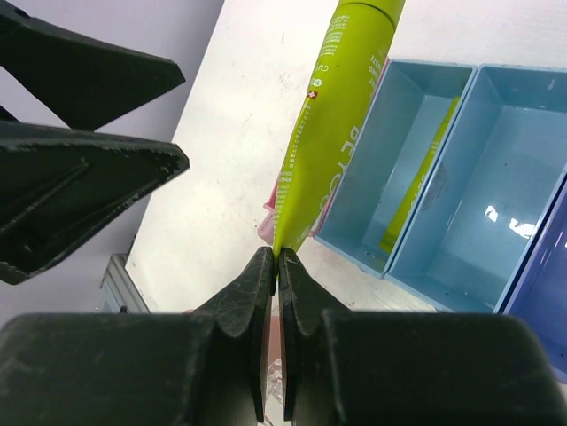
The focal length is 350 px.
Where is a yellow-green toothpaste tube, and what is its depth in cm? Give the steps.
Location: (357, 42)
Opposite edges: (299, 114), (358, 133)
Size in pixels = sqrt((358 - 299)**2 + (133 - 114)**2) = 62 px
Actual size ~ 2.7 cm
Distance = focal length * actual size / size in pixels = 350 * 2.7 / 62 = 15.2 cm
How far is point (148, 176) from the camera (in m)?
0.143
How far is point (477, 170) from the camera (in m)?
0.293
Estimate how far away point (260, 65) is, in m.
0.521
